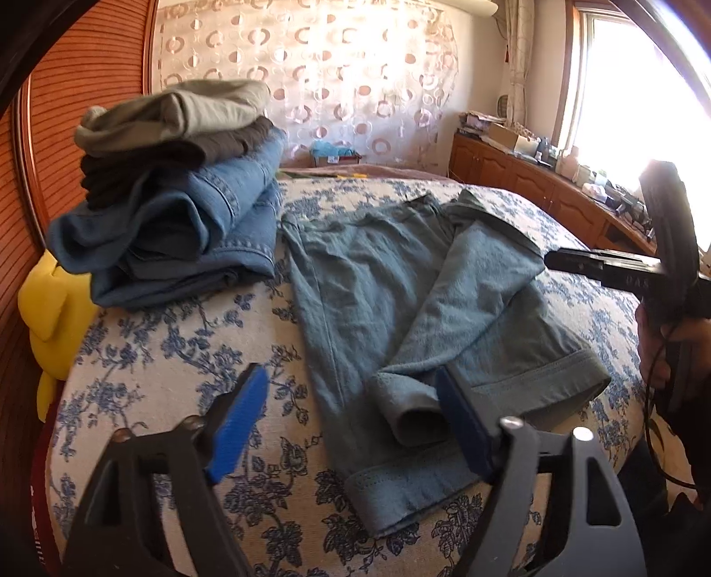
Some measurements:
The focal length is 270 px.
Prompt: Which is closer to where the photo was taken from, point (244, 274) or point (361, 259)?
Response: point (244, 274)

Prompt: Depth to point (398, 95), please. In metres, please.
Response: 1.628

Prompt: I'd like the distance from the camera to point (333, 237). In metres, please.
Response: 0.251

